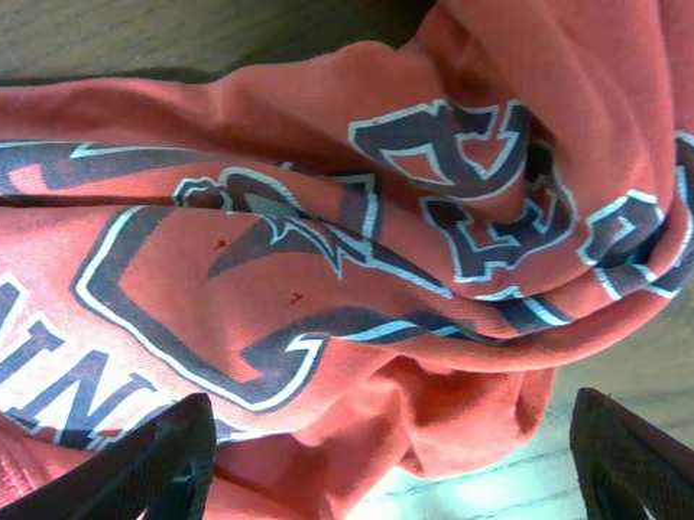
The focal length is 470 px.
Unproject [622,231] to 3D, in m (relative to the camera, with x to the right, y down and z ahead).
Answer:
(0.064, -0.007, 0.104)

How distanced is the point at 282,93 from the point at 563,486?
180 mm

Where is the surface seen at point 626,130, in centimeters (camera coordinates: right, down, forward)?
(6.1, -2.8, 9.6)

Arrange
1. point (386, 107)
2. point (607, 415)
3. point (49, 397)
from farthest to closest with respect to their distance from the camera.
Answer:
point (49, 397) > point (386, 107) > point (607, 415)

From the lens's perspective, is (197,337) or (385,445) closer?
(197,337)

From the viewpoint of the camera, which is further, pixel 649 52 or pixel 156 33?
pixel 156 33

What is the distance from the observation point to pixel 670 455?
6.2 cm

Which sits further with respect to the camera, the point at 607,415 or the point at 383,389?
the point at 383,389

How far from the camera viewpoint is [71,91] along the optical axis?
0.141 meters

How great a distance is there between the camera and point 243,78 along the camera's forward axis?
4.89 inches

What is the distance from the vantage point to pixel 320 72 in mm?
115

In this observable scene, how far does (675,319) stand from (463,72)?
12.6 centimetres

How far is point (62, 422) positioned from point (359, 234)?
9.9 centimetres

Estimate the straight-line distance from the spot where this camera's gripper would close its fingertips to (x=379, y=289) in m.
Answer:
0.035

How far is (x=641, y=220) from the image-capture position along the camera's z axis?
102 mm

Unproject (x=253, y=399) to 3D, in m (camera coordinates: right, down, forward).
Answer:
(-0.023, 0.035, 0.121)

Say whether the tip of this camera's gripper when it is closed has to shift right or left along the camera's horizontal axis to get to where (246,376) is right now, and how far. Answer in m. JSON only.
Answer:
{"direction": "left", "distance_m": 0.033}

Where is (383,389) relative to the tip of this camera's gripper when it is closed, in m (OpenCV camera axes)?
(0.002, 0.002, 0.039)

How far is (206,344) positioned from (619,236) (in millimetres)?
102

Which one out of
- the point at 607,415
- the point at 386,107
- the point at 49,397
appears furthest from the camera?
the point at 49,397

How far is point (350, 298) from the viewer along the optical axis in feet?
0.378

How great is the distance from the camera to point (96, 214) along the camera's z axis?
0.391 ft

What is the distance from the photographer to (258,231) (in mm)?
115

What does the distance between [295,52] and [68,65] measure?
0.069 metres

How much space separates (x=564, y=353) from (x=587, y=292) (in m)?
0.018

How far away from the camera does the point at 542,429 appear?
0.576 ft

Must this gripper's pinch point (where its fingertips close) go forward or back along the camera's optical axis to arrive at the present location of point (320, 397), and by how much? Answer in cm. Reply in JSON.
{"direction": "forward", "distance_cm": 2.6}
